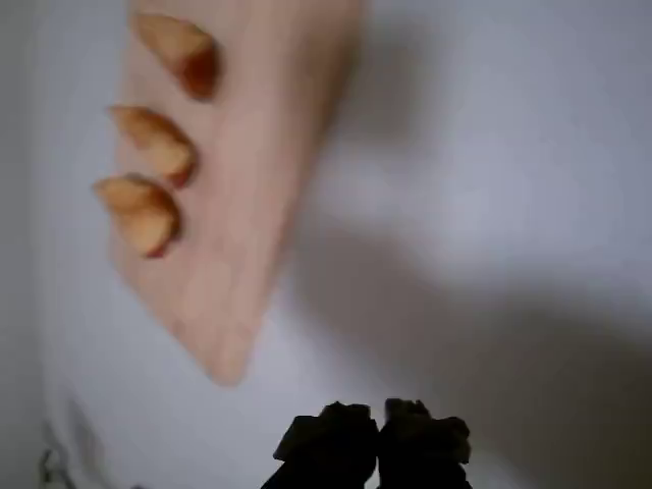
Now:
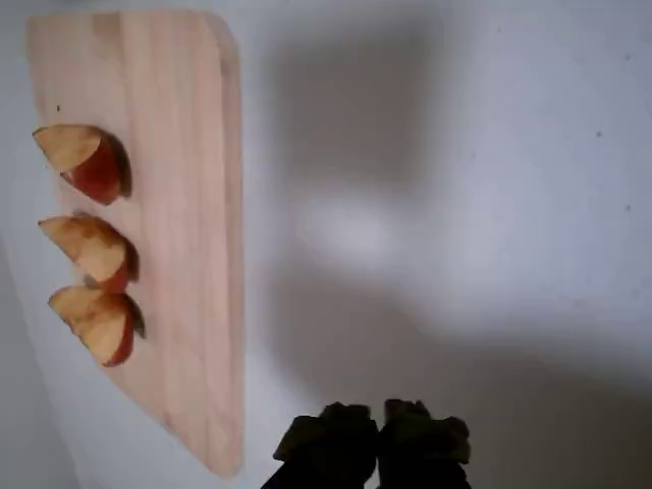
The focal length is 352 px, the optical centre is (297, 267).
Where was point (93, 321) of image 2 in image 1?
[135, 214]
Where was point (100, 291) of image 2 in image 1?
[149, 189]
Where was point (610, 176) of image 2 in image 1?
out of view
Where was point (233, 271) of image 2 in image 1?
[295, 196]
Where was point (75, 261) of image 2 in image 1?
[142, 150]
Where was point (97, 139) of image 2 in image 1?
[202, 36]
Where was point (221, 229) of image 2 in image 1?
[298, 153]
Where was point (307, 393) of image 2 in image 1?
[326, 323]
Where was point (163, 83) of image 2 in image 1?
out of view
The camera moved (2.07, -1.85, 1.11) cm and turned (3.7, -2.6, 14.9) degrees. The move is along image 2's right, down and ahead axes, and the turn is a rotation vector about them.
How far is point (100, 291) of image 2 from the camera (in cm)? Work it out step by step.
Same point in image 1: (149, 189)
Lens distortion: small
With the camera's turn undone = (149, 189) rotated by (-3.7, 2.6, -14.9) degrees = (157, 251)
Disparity in x = 157 - 100 = 57 px
Pixels from centre = 157 - 297 = -140 px
Depth = (focal length * move right - pixels from centre * move ahead) / disparity = (352 * 2.07 - (-140) * 1.11) / 57 = (728.64 - (-155.4)) / 57 = 884.04 / 57 = 15.5 cm
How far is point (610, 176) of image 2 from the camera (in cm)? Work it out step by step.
Same point in image 1: out of view, so can't triangulate
Estimated depth ~ 6.1 cm
